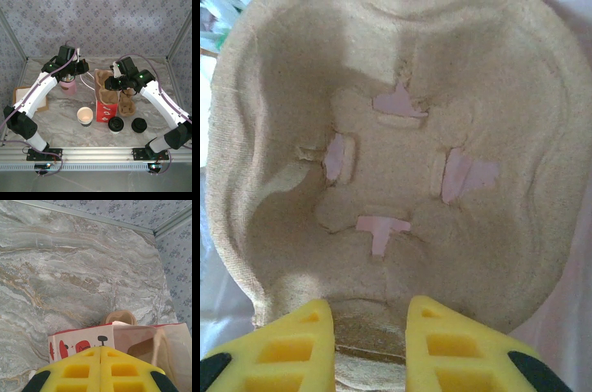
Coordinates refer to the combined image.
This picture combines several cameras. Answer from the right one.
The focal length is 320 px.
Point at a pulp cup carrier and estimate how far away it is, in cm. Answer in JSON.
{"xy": [397, 164], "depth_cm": 12.4}
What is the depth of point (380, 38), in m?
0.092
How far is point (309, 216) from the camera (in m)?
0.119
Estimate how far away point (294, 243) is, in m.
0.108
